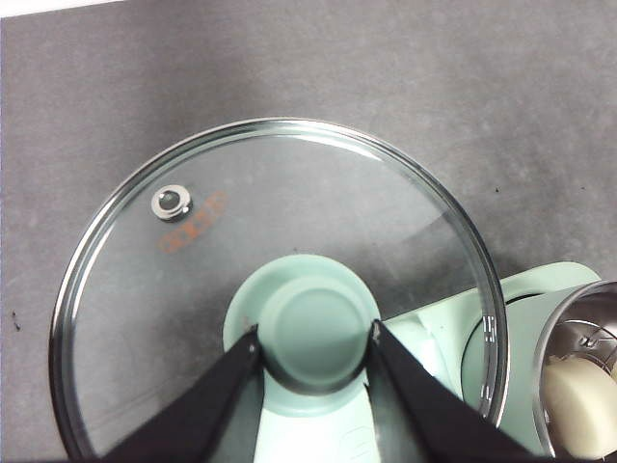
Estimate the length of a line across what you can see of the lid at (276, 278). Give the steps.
Physical size: about 14.9 cm
Edge pixels: (58, 297), (490, 261)
Size in pixels = sqrt((490 - 58)^2 + (297 - 261)^2) = 433 px
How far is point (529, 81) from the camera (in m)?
0.50
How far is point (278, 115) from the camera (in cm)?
43.8
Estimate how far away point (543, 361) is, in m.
0.27
